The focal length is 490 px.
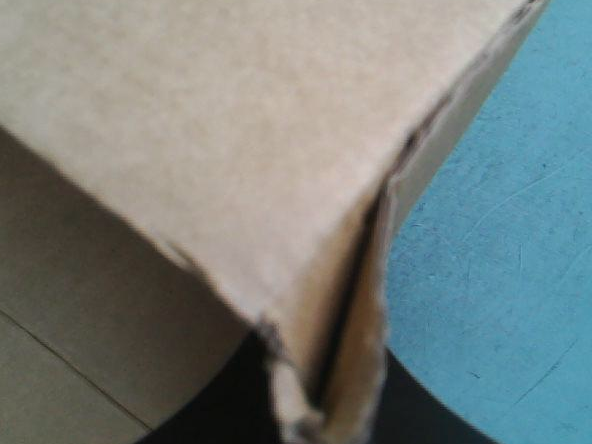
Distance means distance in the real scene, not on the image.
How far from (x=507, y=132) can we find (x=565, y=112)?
38 millimetres

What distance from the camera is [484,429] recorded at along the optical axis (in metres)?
0.227

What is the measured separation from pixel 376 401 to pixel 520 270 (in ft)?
0.662

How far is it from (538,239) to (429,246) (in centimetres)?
5.7

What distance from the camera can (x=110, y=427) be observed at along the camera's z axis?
7.76 inches

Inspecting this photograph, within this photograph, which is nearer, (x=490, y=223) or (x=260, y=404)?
(x=260, y=404)

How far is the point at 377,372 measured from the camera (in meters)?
0.086

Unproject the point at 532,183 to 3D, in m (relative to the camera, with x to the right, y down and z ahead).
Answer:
(0.128, -0.021, 0.268)

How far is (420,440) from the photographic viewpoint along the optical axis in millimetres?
66

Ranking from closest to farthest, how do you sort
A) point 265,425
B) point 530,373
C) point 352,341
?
point 265,425 < point 352,341 < point 530,373

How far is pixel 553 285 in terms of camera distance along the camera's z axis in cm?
24.9

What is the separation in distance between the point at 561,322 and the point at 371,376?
0.198 m

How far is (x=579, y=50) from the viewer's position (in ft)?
0.973

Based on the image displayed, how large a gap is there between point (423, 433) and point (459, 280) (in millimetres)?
193

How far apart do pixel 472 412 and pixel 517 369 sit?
30 mm

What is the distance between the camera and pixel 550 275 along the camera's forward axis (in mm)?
251

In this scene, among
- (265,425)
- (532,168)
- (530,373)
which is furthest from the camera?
(532,168)

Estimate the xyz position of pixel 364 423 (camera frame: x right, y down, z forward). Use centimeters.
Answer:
(1.0, 2.8, 7.1)

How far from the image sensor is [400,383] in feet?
0.273

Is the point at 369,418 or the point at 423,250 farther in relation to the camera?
the point at 423,250

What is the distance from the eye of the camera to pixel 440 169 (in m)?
0.270

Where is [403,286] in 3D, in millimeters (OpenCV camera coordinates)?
(54, 32, 248)

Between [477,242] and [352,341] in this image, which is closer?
[352,341]
